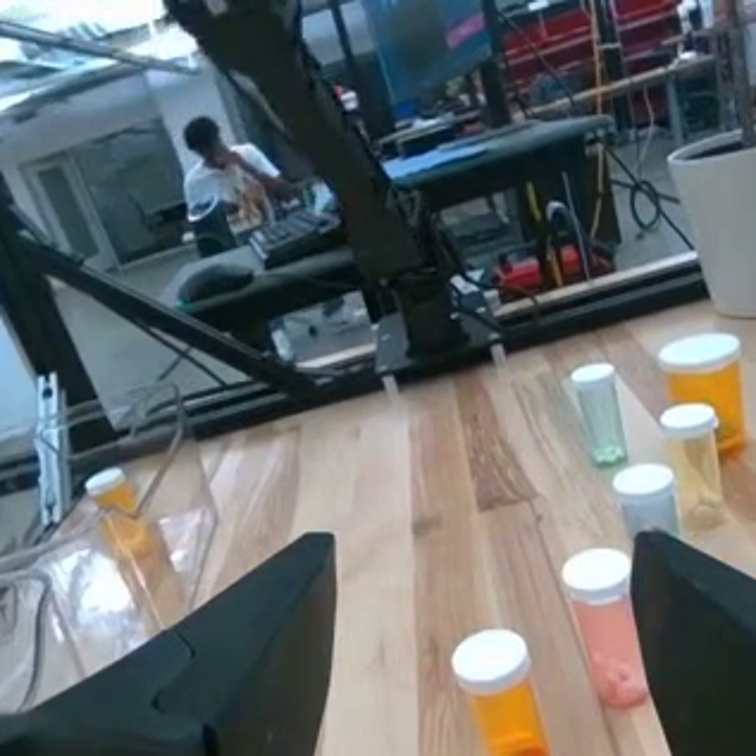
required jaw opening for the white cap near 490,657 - 1.1 inches
